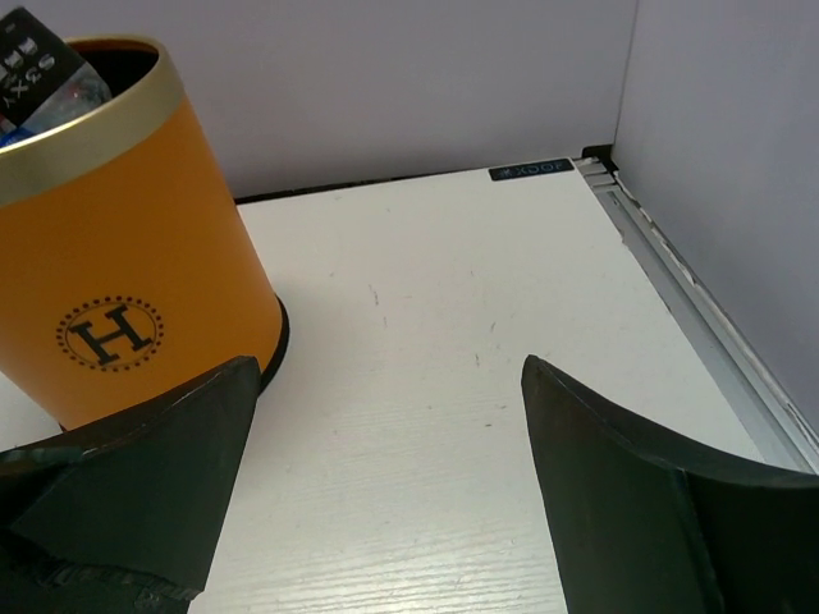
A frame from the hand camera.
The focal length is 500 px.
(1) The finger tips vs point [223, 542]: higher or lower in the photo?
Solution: higher
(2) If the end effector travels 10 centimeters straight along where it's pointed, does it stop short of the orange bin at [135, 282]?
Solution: yes
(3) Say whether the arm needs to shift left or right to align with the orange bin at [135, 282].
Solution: left
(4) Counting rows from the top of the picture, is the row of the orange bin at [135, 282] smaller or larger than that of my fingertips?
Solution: smaller
